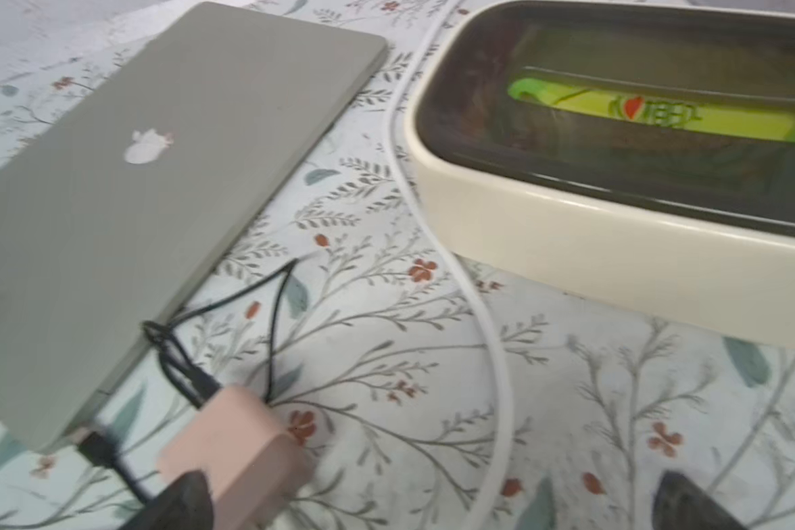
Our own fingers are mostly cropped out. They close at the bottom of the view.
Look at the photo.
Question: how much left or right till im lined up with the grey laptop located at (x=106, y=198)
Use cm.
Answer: Relative to the jaws, the side-to-side position of the grey laptop located at (x=106, y=198) is 21.2 cm left.

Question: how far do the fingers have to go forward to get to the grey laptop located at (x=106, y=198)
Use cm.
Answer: The gripper's remaining advance to be level with the grey laptop located at (x=106, y=198) is 20.8 cm.

